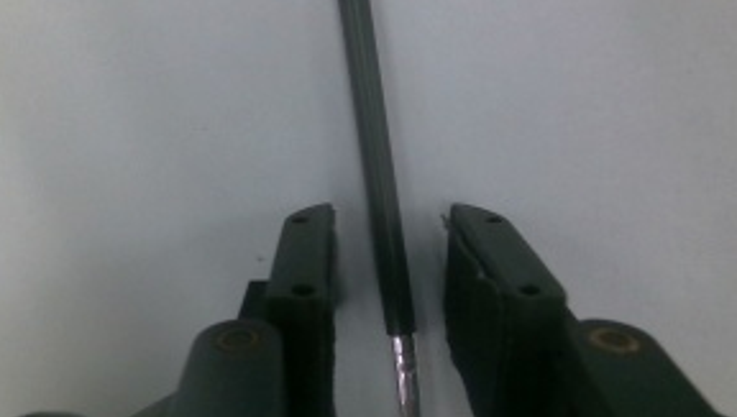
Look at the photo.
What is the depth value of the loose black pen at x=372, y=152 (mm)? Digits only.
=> 108
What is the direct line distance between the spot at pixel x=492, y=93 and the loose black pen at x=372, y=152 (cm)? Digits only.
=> 2.6
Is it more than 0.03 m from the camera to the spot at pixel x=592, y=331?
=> Yes
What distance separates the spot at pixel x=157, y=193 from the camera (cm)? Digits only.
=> 11.0
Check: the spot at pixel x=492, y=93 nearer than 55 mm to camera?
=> No
